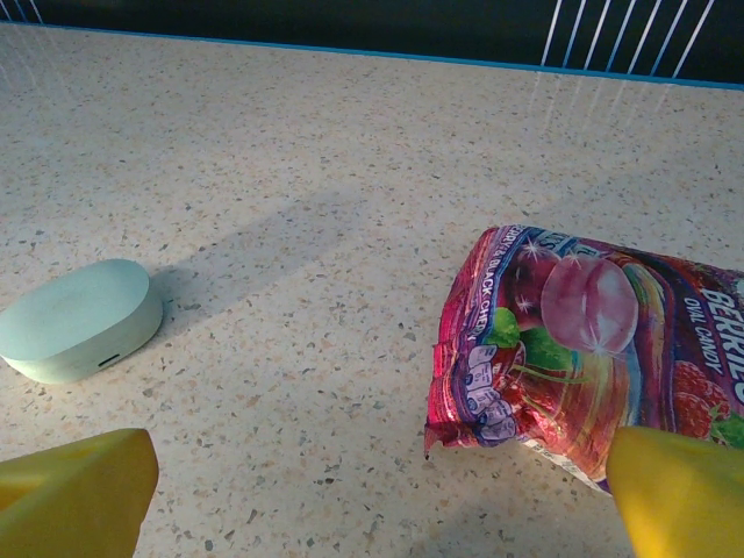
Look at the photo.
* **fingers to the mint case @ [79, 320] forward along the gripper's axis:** 8 cm.
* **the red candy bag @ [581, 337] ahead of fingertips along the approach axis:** 5 cm.
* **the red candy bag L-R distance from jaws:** 6 cm to the right.
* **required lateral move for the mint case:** Left.
